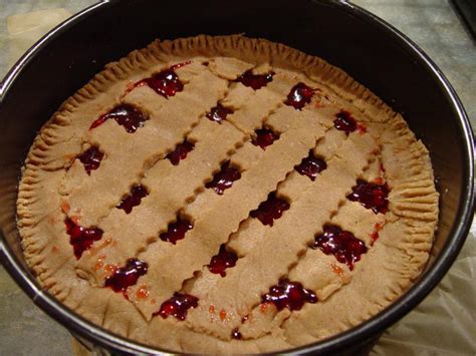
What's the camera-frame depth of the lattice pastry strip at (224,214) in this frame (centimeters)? 53.0 cm
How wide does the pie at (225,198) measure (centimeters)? 25.8 cm
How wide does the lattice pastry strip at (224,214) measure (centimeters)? 2.9 cm
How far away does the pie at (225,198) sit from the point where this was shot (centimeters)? 53.7 cm
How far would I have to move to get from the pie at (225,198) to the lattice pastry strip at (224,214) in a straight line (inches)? 0.5 in
